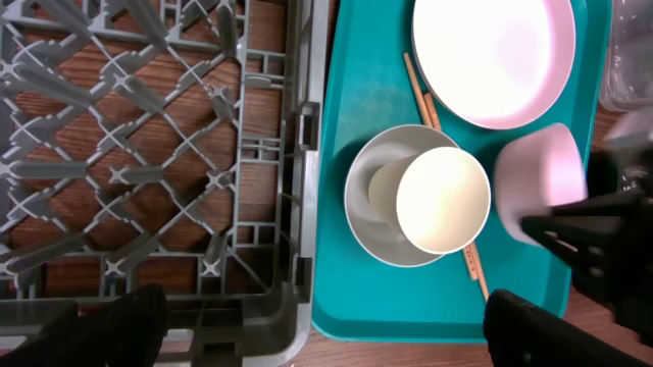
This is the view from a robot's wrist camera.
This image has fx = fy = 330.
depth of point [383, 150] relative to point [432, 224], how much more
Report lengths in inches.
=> 2.5 in
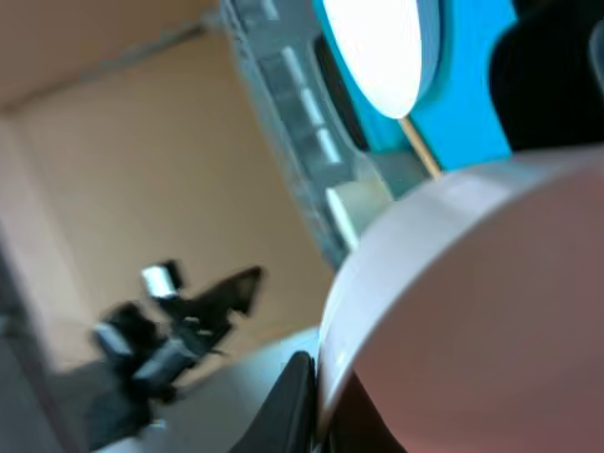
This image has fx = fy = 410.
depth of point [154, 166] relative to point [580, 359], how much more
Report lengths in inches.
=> 33.3 in
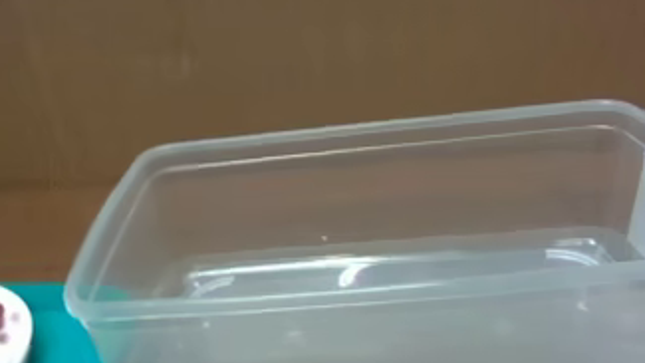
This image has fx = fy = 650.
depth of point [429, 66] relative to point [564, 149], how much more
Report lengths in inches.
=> 6.3 in
